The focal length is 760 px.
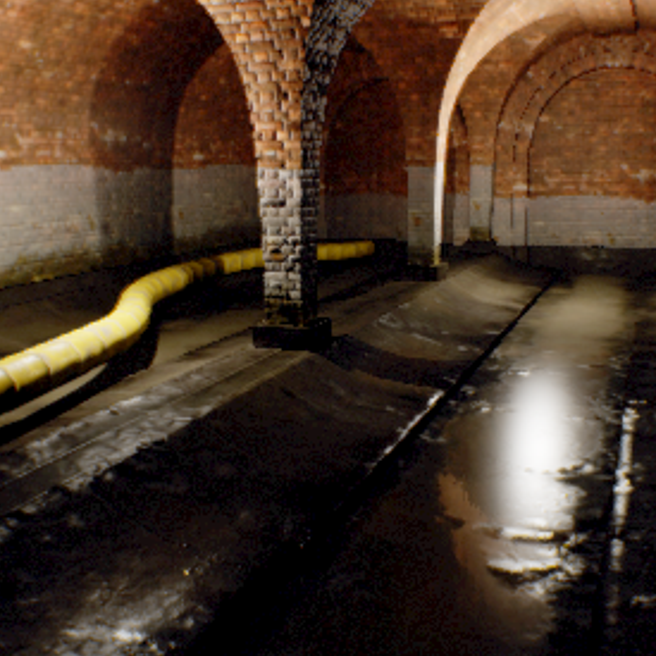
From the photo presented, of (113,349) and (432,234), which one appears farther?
(432,234)

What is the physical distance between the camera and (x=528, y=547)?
4.69 meters

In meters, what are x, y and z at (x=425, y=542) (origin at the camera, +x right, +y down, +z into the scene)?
(0.62, 1.35, 4.77)

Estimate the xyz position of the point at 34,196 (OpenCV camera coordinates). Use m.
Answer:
(-4.19, -1.88, 11.03)

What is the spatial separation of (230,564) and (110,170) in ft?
31.3

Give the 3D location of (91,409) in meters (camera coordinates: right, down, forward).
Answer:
(-2.15, 0.74, 7.01)

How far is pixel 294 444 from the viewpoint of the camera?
594 centimetres

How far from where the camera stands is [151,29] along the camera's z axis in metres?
11.8

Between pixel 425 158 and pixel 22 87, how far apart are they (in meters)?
5.92

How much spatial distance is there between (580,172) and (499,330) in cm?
722

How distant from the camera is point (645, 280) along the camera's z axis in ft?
47.6

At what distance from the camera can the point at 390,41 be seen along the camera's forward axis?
1128 cm

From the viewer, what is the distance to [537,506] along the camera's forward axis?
17.2ft

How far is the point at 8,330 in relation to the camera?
32.8 ft

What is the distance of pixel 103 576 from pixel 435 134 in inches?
368

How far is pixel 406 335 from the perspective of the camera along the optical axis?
9310 mm

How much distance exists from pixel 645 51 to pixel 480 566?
43.6 feet

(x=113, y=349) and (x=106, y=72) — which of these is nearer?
(x=113, y=349)

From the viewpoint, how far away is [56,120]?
11208 millimetres

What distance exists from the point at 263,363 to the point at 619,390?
3.72 meters
